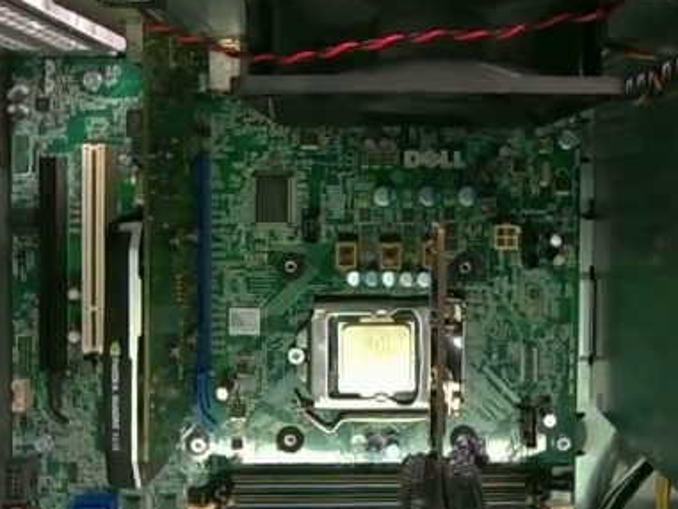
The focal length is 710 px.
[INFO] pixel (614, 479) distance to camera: 12 in
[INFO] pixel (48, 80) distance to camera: 12 in
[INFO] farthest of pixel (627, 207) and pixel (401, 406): Pixel (401, 406)
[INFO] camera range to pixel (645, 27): 8 in
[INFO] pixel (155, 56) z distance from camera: 9 in
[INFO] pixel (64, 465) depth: 13 in
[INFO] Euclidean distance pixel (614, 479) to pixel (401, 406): 4 in
